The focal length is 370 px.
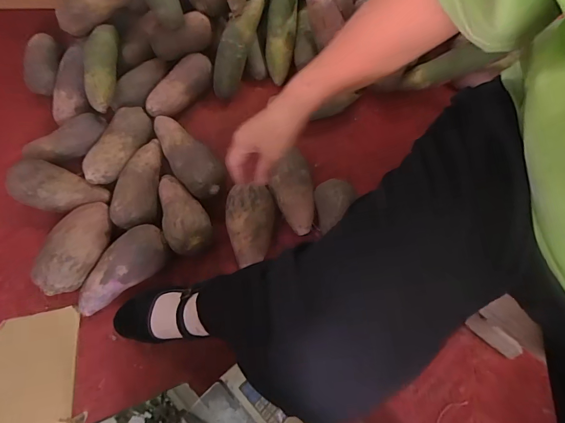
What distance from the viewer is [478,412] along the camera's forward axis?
0.580 meters

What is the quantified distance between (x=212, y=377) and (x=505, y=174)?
1.763 ft

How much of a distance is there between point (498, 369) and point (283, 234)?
1.367 ft

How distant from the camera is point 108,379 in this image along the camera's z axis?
0.586 metres

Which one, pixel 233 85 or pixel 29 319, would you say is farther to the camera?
pixel 233 85

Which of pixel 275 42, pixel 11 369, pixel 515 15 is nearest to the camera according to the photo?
pixel 515 15

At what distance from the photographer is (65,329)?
28.1 cm

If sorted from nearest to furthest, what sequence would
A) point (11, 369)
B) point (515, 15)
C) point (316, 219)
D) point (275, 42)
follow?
1. point (515, 15)
2. point (11, 369)
3. point (316, 219)
4. point (275, 42)

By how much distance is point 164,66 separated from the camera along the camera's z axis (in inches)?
30.24

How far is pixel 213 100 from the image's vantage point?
76.4 centimetres

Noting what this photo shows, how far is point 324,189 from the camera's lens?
63.7cm

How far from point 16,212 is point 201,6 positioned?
54.6cm

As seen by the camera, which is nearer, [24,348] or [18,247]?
[24,348]

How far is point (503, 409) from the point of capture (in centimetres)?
57.9

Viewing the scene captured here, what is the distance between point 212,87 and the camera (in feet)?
2.470

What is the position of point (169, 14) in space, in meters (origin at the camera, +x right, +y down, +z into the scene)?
(-0.212, -0.371, 0.690)

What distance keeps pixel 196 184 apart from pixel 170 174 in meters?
0.088

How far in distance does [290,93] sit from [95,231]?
42.2 centimetres

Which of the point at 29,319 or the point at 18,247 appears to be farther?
the point at 18,247

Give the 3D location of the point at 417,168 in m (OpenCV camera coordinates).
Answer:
(0.126, -0.040, 0.341)

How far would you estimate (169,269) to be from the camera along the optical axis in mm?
640

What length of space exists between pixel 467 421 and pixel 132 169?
2.266 ft

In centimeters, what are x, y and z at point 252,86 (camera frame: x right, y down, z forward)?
(-6.4, -26.5, 77.4)
